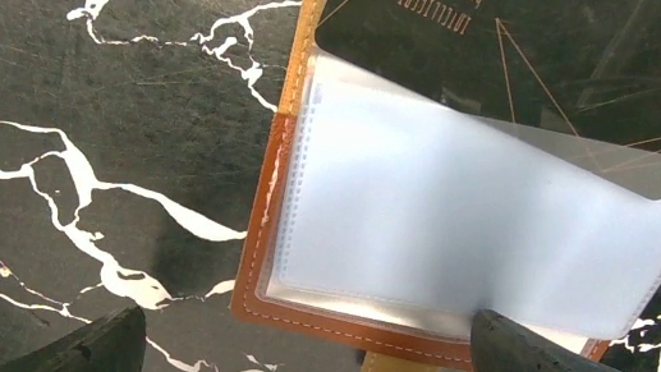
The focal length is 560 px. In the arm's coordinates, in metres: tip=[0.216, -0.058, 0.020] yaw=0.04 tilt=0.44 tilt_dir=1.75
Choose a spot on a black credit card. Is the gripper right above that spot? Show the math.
Black credit card: at (611, 44)
Going straight down, the gripper lands at: (304, 322)
Error right in the image ≈ 0.063 m
Error up in the image ≈ 0.072 m
Image right, in the arm's axes = (cos(yaw), sin(yaw)) = (cos(0.04), sin(0.04)) = (0.999, 0.040)
Image up, in the arm's axes = (-sin(yaw), cos(yaw)) = (-0.040, 0.999)
Move = error right × image right + error up × image up = 0.063 × (0.999, 0.040) + 0.072 × (-0.040, 0.999) = (0.060, 0.074) m
Goal = tip + move = (0.216, -0.058) + (0.060, 0.074) = (0.276, 0.016) m
Distance to move = √(0.060² + 0.074²) = 0.095 m
Lined up (within 0.02 m)? 0.095 ≥ 0.02, so no
